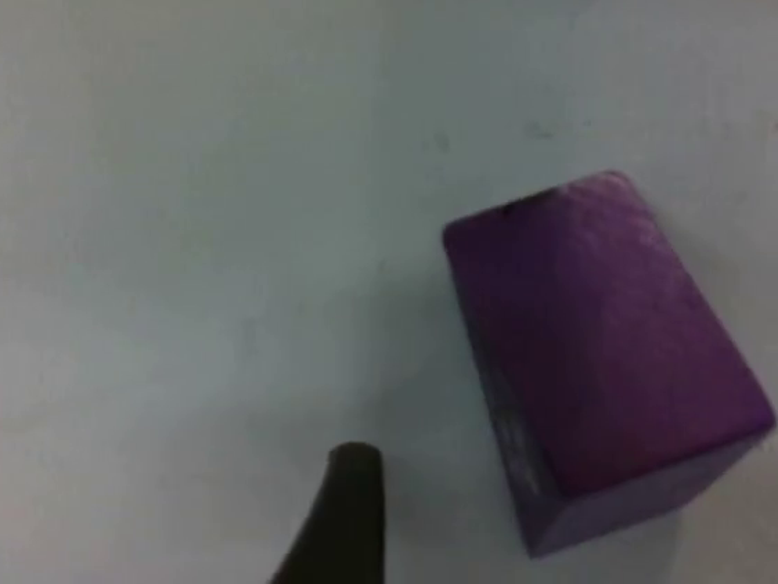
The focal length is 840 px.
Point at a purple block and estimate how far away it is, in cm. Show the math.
Pixel: (605, 349)
Endpoints: (484, 393), (715, 315)
Size in the image = sqrt((715 - 484)^2 + (393 - 315)^2) = 244 px
Actual size ≈ 3.4 cm
Distance = focal length * actual size / size in the image = 840 * 3.4 / 244 = 11.7 cm
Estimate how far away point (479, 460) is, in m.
0.138
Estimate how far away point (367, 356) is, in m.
0.130
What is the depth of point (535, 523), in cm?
12.6
